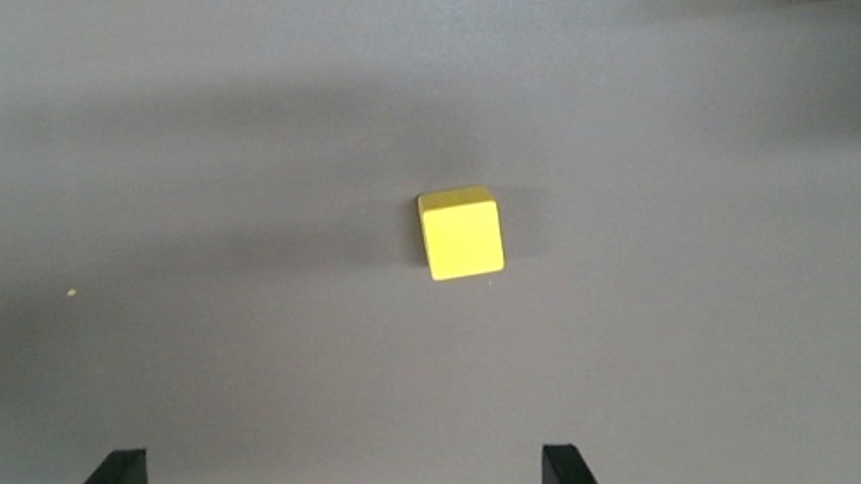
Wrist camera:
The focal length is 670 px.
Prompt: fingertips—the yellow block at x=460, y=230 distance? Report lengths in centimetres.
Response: 28.8

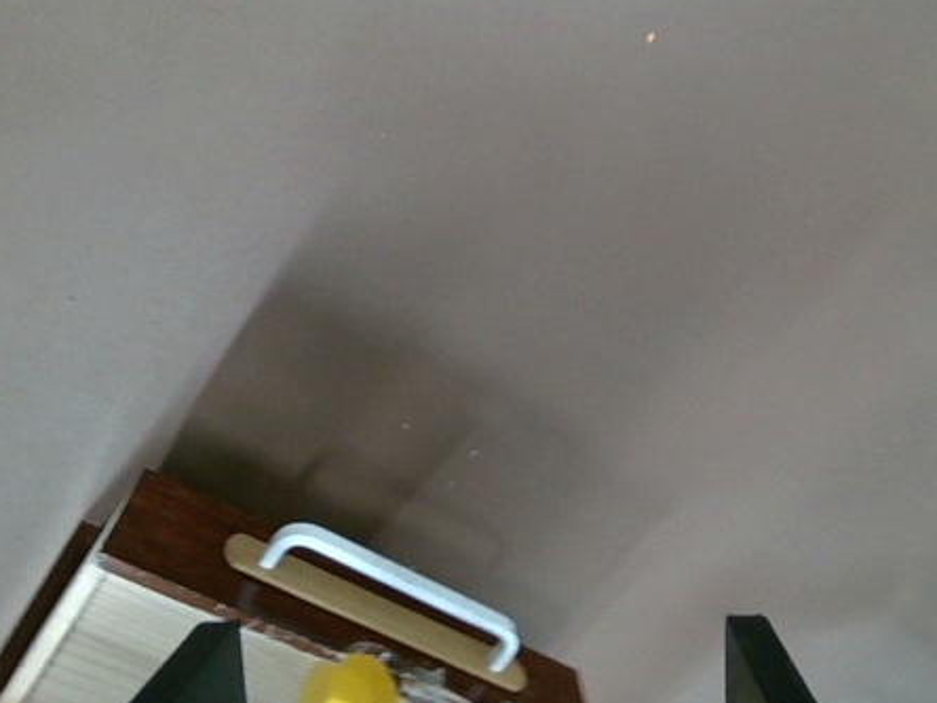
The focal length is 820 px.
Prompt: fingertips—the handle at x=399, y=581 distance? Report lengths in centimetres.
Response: 33.0

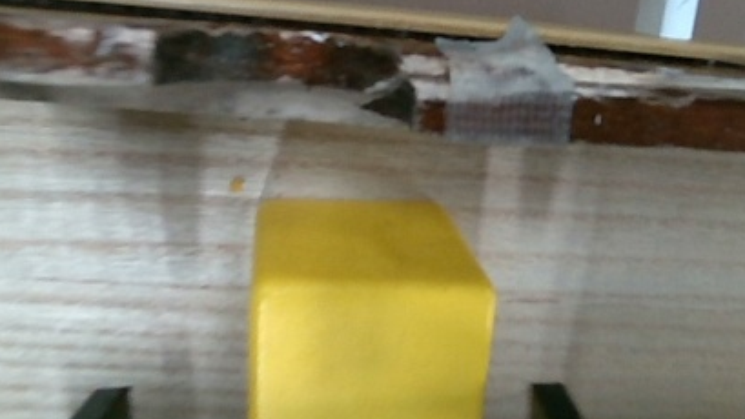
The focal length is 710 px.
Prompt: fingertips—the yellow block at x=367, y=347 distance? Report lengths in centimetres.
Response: 4.1

